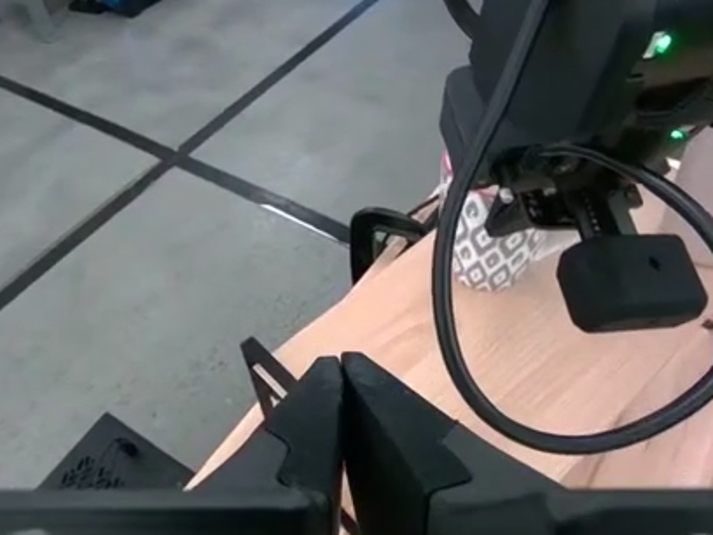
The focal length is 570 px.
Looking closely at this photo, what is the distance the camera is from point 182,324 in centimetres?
166.7

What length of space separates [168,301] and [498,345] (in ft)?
4.842

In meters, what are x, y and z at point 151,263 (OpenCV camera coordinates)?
(-0.693, -0.015, 1.835)

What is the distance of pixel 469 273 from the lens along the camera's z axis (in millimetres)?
448

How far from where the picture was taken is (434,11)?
285.1 cm

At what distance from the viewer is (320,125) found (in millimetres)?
2293

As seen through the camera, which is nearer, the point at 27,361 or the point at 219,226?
the point at 27,361

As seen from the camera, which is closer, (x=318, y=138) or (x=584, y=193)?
(x=584, y=193)

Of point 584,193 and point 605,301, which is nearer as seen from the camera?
point 605,301

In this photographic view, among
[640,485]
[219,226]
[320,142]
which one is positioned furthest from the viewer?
[320,142]

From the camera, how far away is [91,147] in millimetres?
2276

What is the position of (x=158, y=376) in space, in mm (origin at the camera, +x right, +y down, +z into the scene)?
(-566, 312, 1549)

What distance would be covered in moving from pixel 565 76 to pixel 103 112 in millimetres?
2632

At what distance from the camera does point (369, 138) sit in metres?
2.216

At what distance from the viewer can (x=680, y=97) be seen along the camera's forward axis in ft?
0.728

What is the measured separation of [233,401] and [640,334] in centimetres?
123.4

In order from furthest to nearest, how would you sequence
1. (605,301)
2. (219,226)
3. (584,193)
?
(219,226)
(584,193)
(605,301)

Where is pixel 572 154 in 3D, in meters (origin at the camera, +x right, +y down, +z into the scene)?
(0.087, -0.046, 0.246)

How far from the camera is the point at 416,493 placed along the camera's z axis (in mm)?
63

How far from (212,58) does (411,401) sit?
289.4 centimetres

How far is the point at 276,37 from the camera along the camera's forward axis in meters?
2.779

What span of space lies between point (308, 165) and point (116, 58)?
1386 millimetres

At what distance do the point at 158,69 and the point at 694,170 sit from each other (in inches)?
106.03
